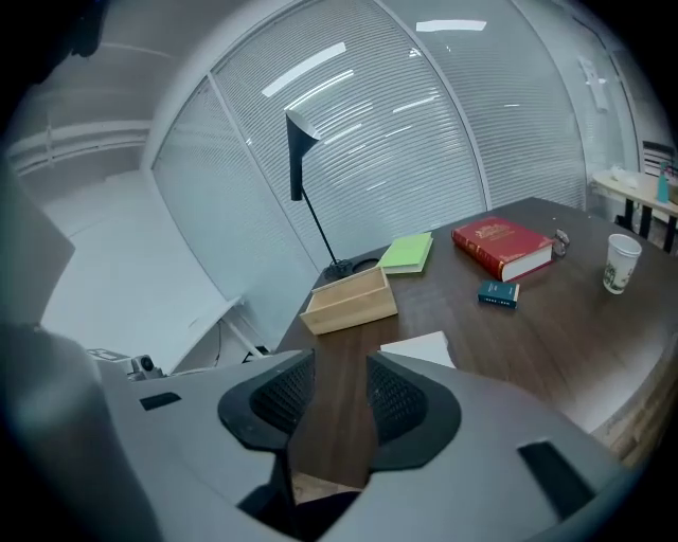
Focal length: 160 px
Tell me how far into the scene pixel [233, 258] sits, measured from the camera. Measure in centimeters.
111.8

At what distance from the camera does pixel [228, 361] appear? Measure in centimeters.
122.7

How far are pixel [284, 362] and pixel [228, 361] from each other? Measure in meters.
1.735

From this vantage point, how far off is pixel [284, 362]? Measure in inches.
3.4

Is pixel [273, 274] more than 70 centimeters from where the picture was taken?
yes

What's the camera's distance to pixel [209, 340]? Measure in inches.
42.6

